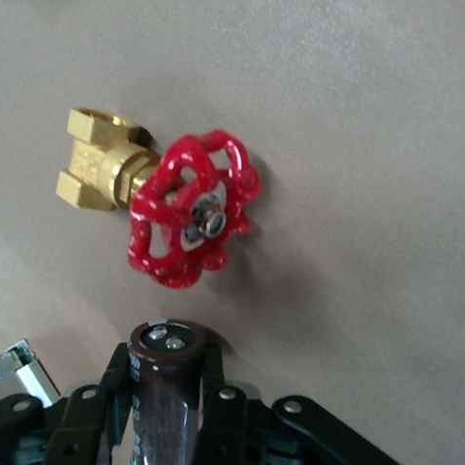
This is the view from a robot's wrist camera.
[request] the depth at the dark brown cylindrical electrolytic capacitor? Use a full sentence.
[reply] The photo places the dark brown cylindrical electrolytic capacitor at a depth of 14.1 cm.
[request] What would you say the width of the red handwheel is? Use a full sentence.
[reply] The estimated width of the red handwheel is 4.6 cm.
[request] Which is at less depth: the red handwheel or the red-handled brass valve seen at (x=111, y=173)? Use a full sentence.
[reply] In the depth comparison of the red handwheel and the red-handled brass valve seen at (x=111, y=173), the closer one is the red handwheel.
